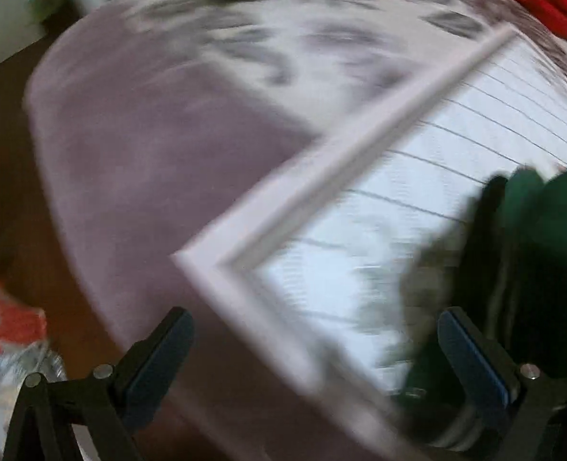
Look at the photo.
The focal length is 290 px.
Q: Farther one, the bedspread at <282, 110> or point <271, 36>?
A: Point <271, 36>.
Q: Farther one, point <437, 302> or point <471, 188>?
A: Point <471, 188>.
Q: Farther one, point <149, 364> or point <211, 56>?
A: Point <211, 56>.
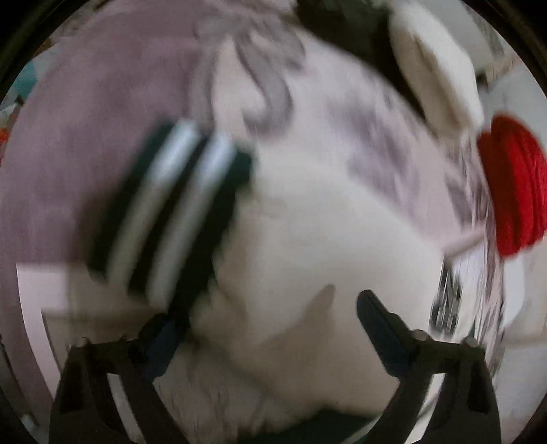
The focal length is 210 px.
Q: Farther one, point <204, 98> or point <447, 162>?
A: Point <447, 162>.
Q: Farther one, point <440, 337> or point <454, 246>?
A: Point <454, 246>.
Q: Farther one, point <268, 65> or point <395, 189>?
A: Point <395, 189>.
